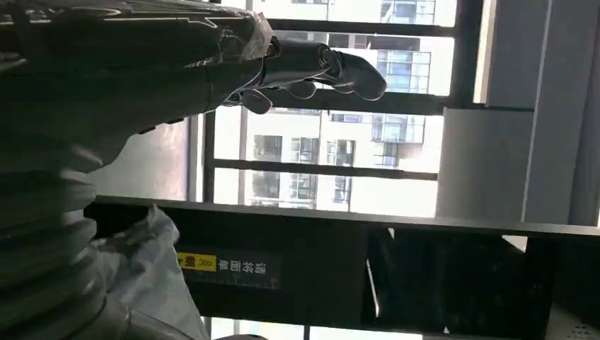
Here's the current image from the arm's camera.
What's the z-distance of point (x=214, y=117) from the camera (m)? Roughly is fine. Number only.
2.7
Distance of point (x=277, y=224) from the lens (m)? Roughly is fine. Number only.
0.4
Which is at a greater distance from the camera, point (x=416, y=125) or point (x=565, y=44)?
point (x=416, y=125)
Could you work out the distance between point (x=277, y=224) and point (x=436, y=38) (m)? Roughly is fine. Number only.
2.6
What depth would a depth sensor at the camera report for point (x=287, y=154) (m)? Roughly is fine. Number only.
2.6
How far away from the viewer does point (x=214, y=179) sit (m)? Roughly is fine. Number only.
2.7
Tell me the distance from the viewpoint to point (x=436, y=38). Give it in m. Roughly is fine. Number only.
2.4
